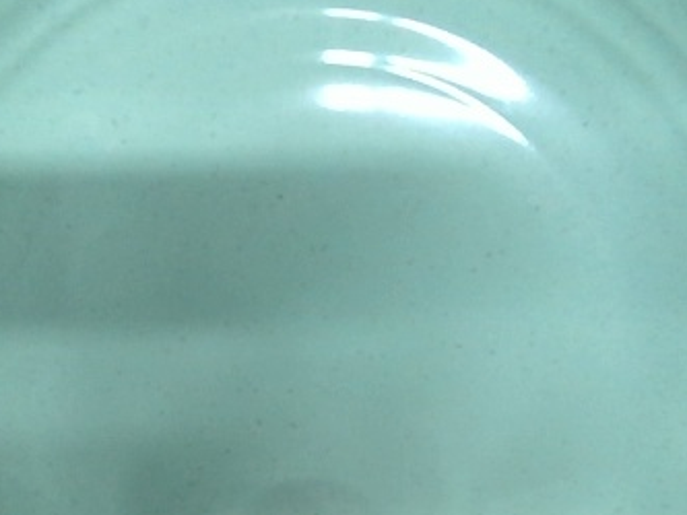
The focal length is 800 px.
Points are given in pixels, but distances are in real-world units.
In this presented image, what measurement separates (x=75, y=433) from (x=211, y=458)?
2.6cm

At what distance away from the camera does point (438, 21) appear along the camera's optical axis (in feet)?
0.444

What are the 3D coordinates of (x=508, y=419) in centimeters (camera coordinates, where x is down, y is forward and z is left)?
(3.0, 14.6, -3.0)

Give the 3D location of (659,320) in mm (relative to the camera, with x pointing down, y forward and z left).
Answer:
(11, 142, -56)

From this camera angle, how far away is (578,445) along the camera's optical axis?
146mm

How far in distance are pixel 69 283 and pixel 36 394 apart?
2.3 centimetres

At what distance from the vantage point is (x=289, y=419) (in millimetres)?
147

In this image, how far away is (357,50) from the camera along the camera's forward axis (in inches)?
5.38

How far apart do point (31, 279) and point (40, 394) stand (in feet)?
0.072

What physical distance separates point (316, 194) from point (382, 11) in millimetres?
32

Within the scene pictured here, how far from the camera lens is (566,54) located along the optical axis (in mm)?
136

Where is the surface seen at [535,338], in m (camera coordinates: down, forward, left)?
(0.015, 0.144, -0.034)

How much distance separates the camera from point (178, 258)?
0.468 ft

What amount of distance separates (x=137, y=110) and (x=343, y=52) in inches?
1.44

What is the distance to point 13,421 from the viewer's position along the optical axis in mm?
147

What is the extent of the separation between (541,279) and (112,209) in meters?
0.077

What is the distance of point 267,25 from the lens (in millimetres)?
136

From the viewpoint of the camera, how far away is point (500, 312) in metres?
0.143
